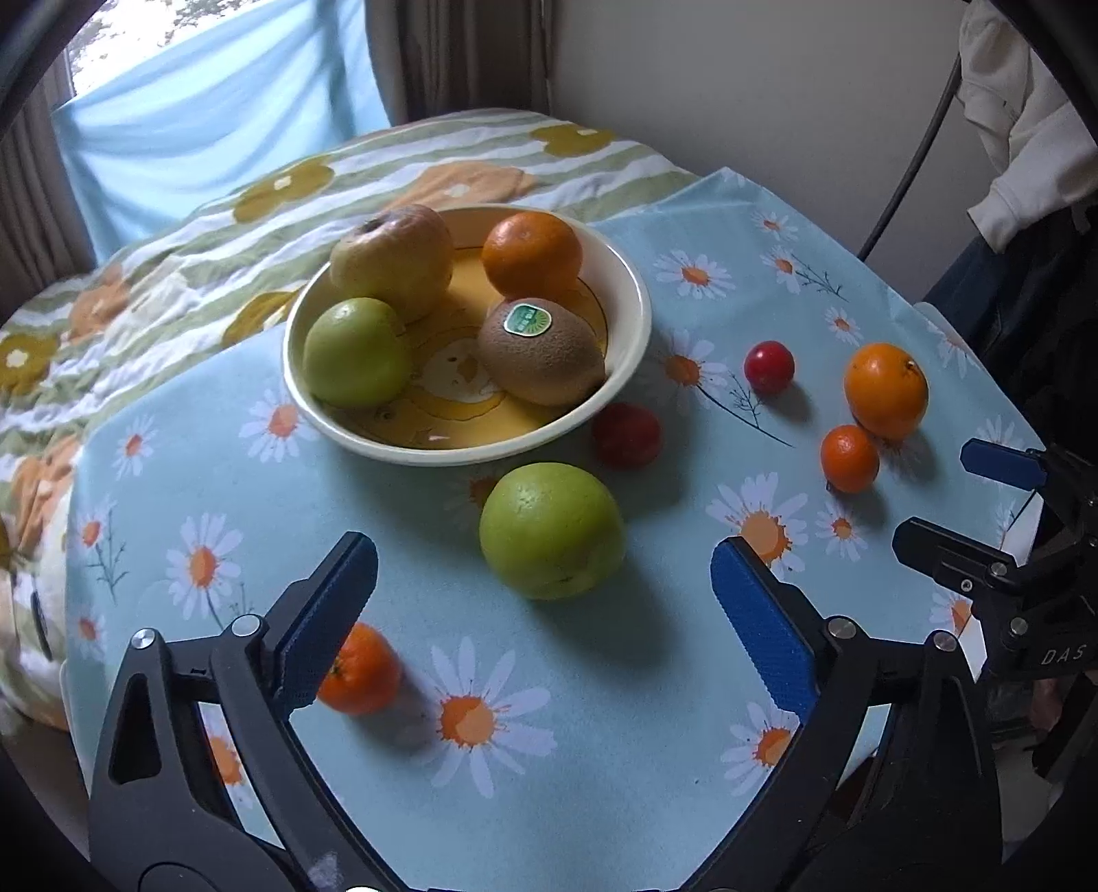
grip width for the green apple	5.0 centimeters
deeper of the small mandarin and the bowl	the bowl
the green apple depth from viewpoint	13.2 centimeters
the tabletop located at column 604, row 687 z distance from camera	14.2 centimeters
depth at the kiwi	18.3 centimeters
